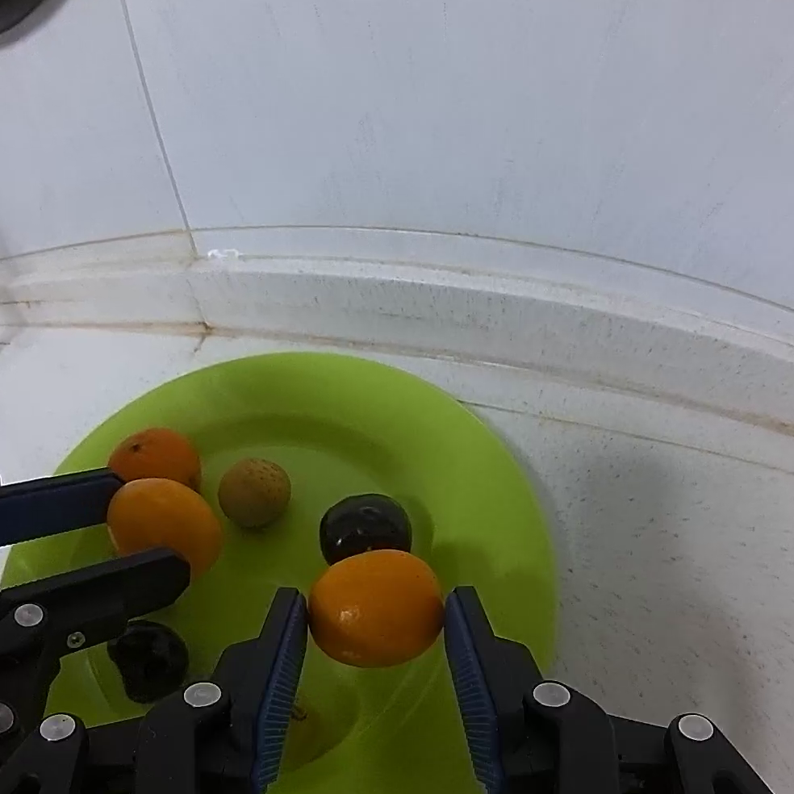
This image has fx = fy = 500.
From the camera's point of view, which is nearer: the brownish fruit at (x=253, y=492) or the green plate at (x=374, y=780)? the green plate
